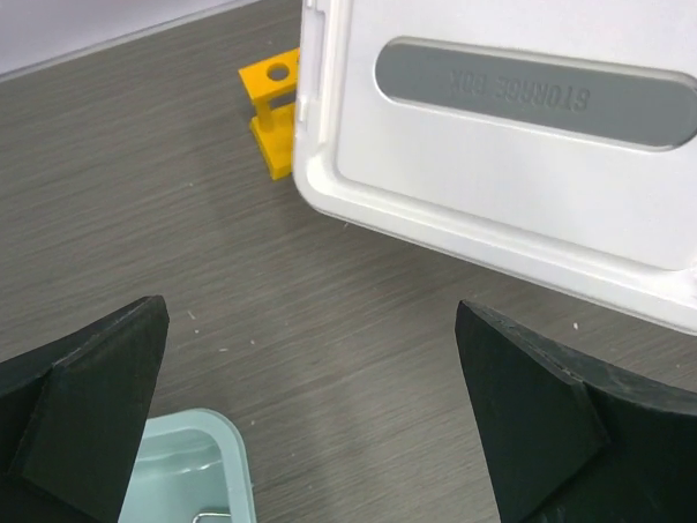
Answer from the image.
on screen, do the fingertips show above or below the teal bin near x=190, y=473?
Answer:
above
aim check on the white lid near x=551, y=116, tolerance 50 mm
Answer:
no
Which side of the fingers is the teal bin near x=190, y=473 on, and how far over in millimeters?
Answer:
left by 107 mm
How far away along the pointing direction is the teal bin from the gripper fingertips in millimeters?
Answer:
45 mm
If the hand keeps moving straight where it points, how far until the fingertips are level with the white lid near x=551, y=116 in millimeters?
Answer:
140 mm
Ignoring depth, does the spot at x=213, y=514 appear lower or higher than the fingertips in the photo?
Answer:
lower
